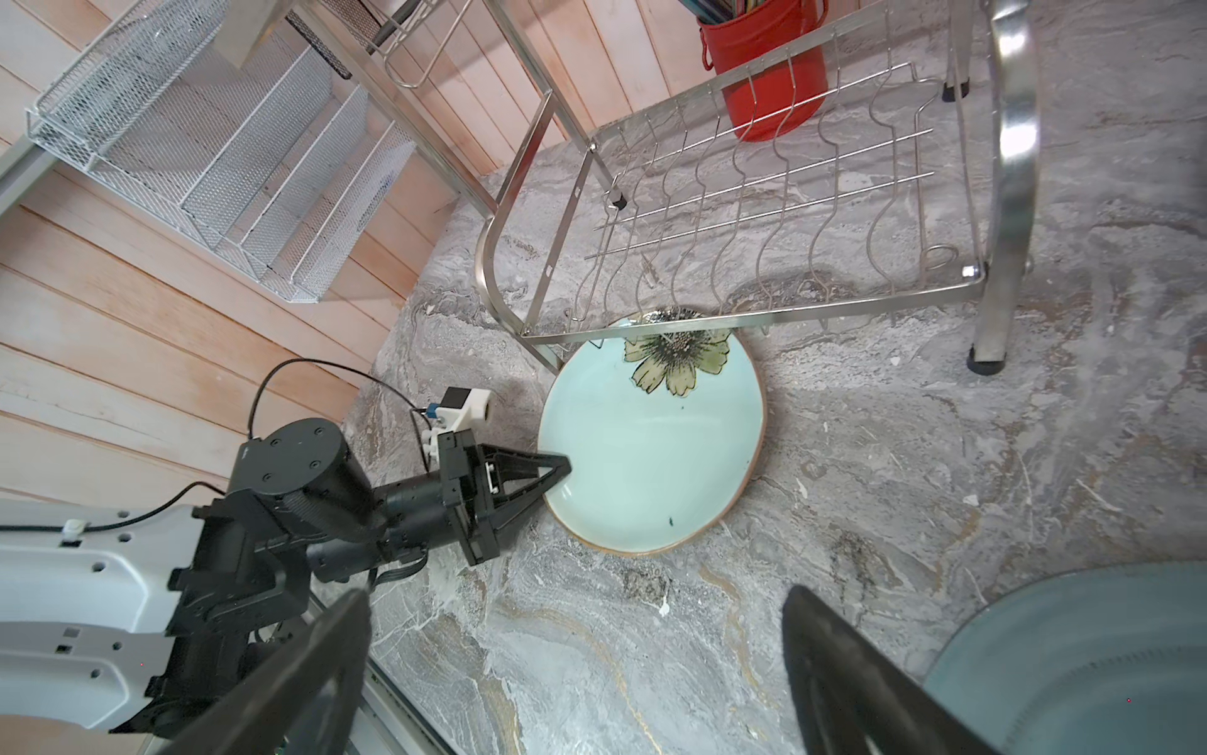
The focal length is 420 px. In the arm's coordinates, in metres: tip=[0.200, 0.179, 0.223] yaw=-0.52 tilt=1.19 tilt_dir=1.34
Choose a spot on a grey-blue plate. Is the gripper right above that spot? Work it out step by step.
Grey-blue plate: at (1075, 669)
Going straight down, the gripper lands at: (786, 663)
Offset right in the picture: about 0.113 m
Offset up in the picture: about -0.006 m
Picture right, in the arm's axes = (cos(yaw), sin(yaw)) = (cos(-0.52), sin(-0.52)) = (0.868, -0.497)
Picture up, in the arm's axes = (-sin(yaw), cos(yaw)) = (0.497, 0.868)
Move = offset right * picture right + offset up * picture up = 0.113 * (0.868, -0.497) + (-0.006) * (0.497, 0.868) = (0.095, -0.061) m
Target = tip + move = (0.200, 0.179) + (0.095, -0.061) = (0.295, 0.118) m
Length of the move = sqrt(0.095^2 + (-0.061)^2) = 0.113 m
Lined up (within 0.02 m)? 0.113 >= 0.02, so no
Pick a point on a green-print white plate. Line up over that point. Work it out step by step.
Green-print white plate: at (660, 452)
Going straight down, the gripper lands at: (786, 663)
Offset right in the picture: about -0.054 m
Offset up in the picture: about 0.130 m
Picture right, in the arm's axes = (cos(yaw), sin(yaw)) = (cos(-0.52), sin(-0.52)) = (0.868, -0.497)
Picture up, in the arm's axes = (-sin(yaw), cos(yaw)) = (0.497, 0.868)
Move = offset right * picture right + offset up * picture up = -0.054 * (0.868, -0.497) + 0.130 * (0.497, 0.868) = (0.018, 0.140) m
Target = tip + move = (0.200, 0.179) + (0.018, 0.140) = (0.218, 0.319) m
Length of the move = sqrt(0.018^2 + 0.140^2) = 0.141 m
Lined up before the move (within 0.02 m)? 0.141 >= 0.02, so no
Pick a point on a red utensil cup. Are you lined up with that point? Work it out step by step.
Red utensil cup: at (735, 40)
Going straight down, the gripper lands at: (786, 663)
Offset right in the picture: about 0.101 m, after correcting for the viewing angle (in raw pixels, the point is left of the landing spot)
Offset up in the picture: about 0.415 m
Picture right, in the arm's axes = (cos(yaw), sin(yaw)) = (cos(-0.52), sin(-0.52)) = (0.868, -0.497)
Picture up, in the arm's axes = (-sin(yaw), cos(yaw)) = (0.497, 0.868)
Move = offset right * picture right + offset up * picture up = 0.101 * (0.868, -0.497) + 0.415 * (0.497, 0.868) = (0.294, 0.310) m
Target = tip + move = (0.200, 0.179) + (0.294, 0.310) = (0.494, 0.489) m
Length of the move = sqrt(0.294^2 + 0.310^2) = 0.427 m
Lined up (within 0.02 m)? 0.427 >= 0.02, so no
